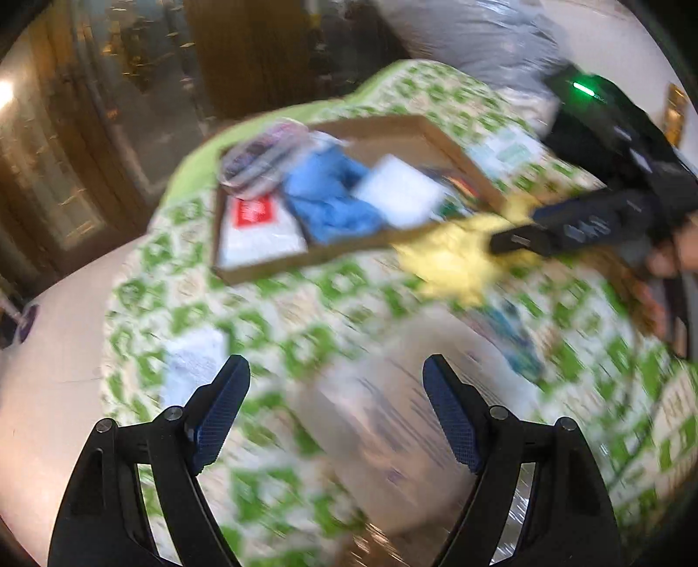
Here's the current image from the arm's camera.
Point to the yellow cloth, then give the depth in millimeters. column 458, row 256, 203 mm
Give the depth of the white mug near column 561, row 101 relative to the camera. No white mug visible.
